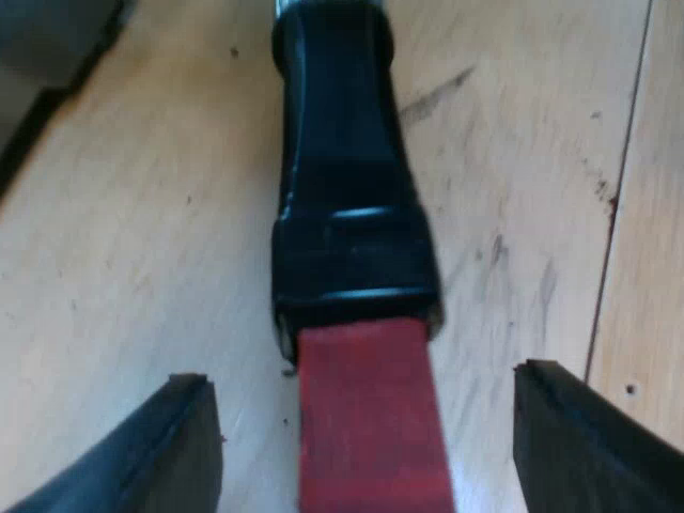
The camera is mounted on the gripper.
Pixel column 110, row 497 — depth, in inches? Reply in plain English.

Roughly 3.1 inches from the viewpoint.

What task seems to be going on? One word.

Grasping

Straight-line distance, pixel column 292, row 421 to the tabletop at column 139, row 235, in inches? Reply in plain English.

Estimated: 4.0 inches.

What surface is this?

Light, worn wooden boards

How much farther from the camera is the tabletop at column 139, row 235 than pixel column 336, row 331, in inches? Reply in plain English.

Roughly 6.7 inches farther from the camera.

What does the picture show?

A black handle-like object with a dark red block at its near end lies on a worn wooden surface between two dark gripper fingers.

